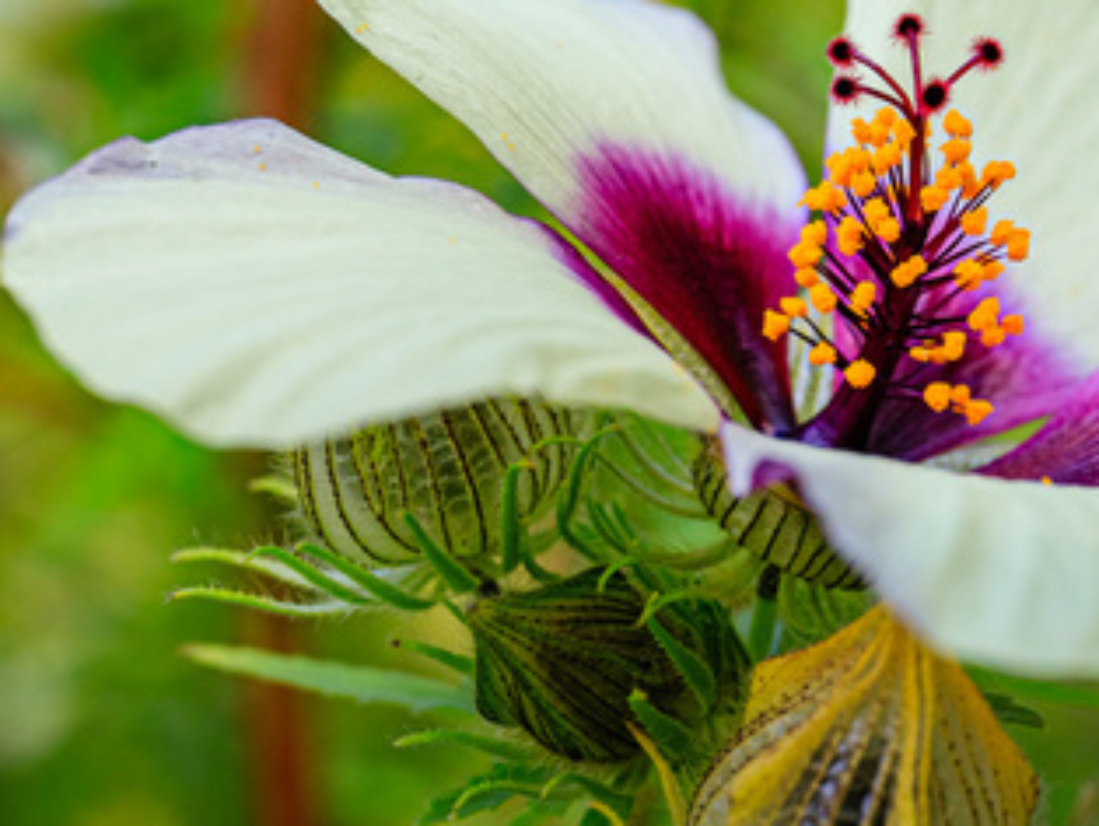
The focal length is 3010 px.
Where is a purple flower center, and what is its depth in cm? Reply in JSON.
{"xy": [901, 250], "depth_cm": 12.7}
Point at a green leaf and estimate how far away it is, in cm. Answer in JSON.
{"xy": [334, 677], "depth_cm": 12.0}
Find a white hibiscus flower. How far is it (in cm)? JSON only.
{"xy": [915, 313], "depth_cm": 12.9}
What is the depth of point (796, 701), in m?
0.108
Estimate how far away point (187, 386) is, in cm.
9.7
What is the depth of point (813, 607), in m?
0.117
